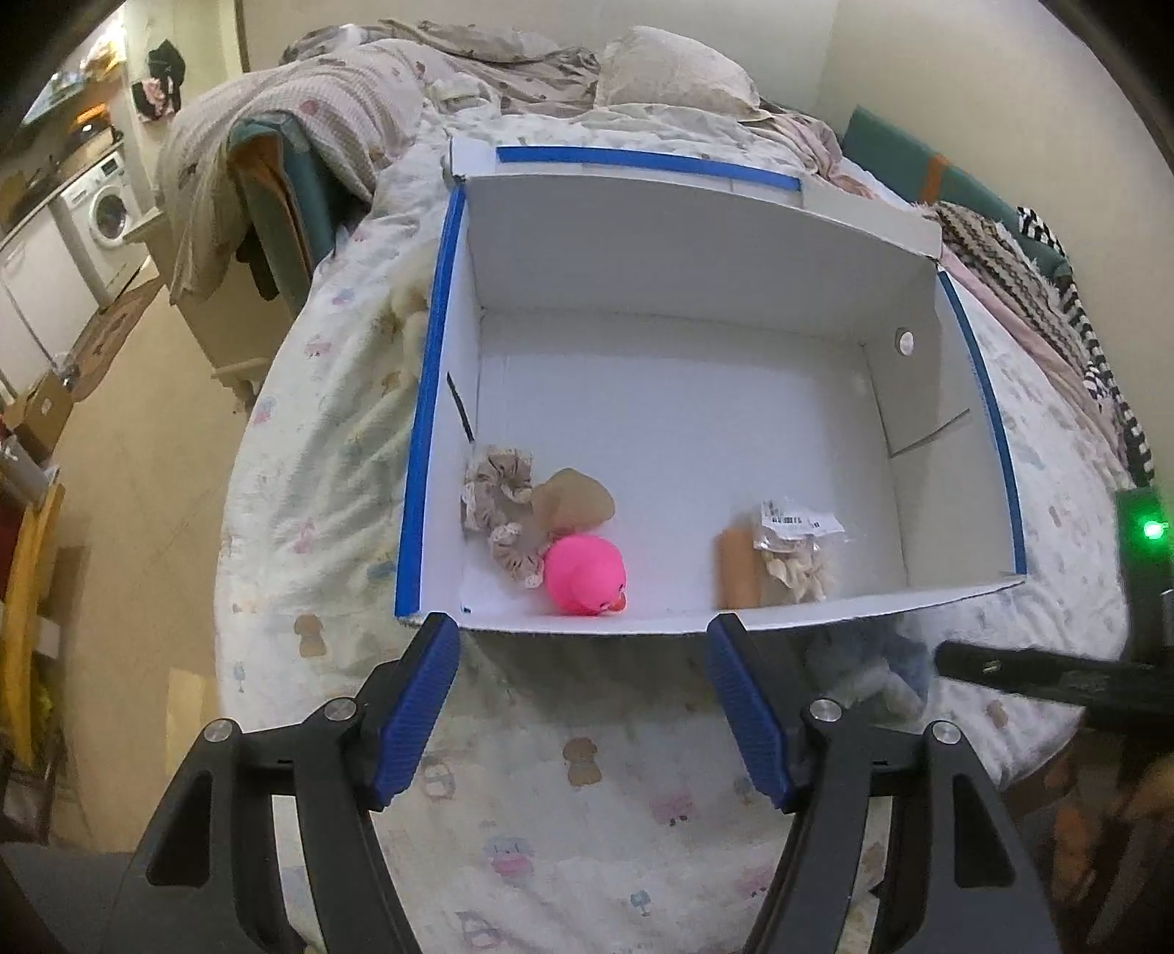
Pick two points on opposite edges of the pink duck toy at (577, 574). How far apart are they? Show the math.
Real size ~ 4.7 cm
Opposite edges: (541, 574), (626, 574)
Size in pixels = 626 - 541 = 85 px
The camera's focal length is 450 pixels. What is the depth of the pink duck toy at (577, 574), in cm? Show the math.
Distance from the camera = focal length * real size / size in pixels = 450 * 4.7 / 85 = 24.9 cm
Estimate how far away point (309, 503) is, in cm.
27.1
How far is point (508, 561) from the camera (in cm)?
25.6
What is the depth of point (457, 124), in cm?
65.7
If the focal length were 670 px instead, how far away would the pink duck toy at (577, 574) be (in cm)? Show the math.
Distance from the camera = focal length * real size / size in pixels = 670 * 4.7 / 85 = 37.0 cm
